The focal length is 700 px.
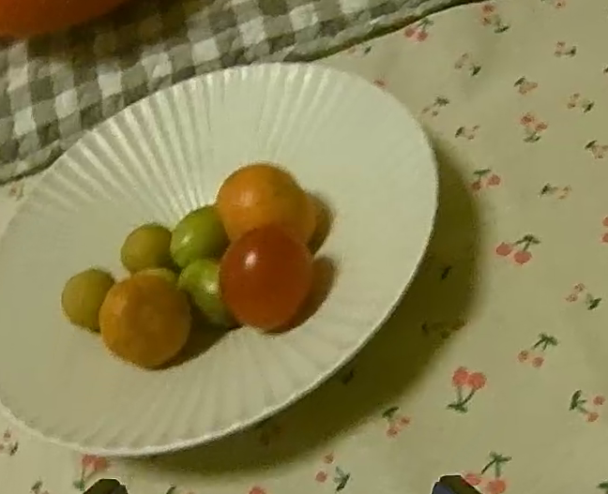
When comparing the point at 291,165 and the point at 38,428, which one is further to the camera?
the point at 291,165

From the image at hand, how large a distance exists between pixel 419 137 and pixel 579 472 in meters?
0.148

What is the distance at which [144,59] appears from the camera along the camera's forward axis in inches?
16.48

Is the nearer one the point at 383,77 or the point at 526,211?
the point at 526,211

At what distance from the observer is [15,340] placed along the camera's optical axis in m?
0.294

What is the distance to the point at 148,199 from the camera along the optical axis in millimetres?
354

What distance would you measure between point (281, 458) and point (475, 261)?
113 mm

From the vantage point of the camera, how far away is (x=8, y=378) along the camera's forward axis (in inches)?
10.78

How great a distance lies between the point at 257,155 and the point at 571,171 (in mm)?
152

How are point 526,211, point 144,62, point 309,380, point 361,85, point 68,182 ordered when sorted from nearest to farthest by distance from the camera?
point 309,380 → point 526,211 → point 361,85 → point 68,182 → point 144,62

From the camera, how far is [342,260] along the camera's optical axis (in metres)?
0.284

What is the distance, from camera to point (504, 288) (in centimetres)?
27.4

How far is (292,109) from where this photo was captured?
34.3 centimetres

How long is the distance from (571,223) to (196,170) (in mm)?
186

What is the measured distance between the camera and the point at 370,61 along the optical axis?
384 mm

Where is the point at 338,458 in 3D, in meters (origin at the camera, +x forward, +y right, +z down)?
(0.247, 0.013, 0.077)

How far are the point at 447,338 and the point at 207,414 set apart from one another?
9.7 centimetres

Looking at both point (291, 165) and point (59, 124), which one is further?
point (59, 124)

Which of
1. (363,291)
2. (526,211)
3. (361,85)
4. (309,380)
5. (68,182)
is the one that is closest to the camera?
(309,380)

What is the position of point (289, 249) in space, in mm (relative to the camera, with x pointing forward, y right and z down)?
(262, -5, 1)

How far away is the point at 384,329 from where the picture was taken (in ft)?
0.917

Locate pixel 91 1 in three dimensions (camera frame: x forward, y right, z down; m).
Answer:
(0.396, -0.127, -0.152)
